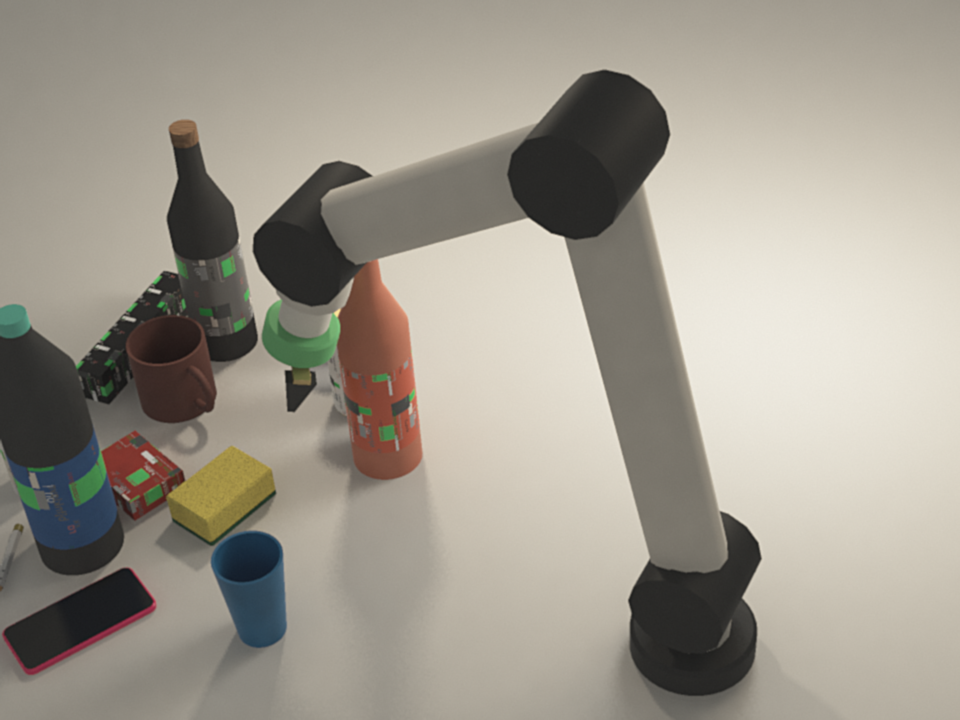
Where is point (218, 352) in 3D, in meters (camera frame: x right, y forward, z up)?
(-0.305, 1.910, 0.009)

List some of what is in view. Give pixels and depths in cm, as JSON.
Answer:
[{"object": "phone", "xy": [78, 620], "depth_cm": 162.1}, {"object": "bottle", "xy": [209, 252], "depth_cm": 181.5}]

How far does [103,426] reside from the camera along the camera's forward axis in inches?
72.68

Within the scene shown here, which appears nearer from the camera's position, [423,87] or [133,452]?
[133,452]

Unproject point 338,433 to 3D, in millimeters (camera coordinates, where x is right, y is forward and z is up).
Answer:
(-157, 1816, -82)

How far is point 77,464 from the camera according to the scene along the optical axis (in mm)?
1592

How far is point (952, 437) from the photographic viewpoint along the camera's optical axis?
5.771 ft

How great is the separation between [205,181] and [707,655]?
29.32 inches

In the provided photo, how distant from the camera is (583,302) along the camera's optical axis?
51.78 inches

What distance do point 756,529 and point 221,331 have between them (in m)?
0.65

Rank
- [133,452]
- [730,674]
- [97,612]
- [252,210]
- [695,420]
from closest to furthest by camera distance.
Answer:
[695,420]
[730,674]
[97,612]
[133,452]
[252,210]

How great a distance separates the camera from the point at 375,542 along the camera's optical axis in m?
1.69

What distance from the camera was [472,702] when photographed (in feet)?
5.02

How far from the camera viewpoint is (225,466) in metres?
1.73

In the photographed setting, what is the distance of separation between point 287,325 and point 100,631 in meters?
0.37

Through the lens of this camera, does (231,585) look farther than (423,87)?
No

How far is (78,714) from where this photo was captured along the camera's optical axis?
1544 mm

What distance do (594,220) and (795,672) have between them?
548 millimetres
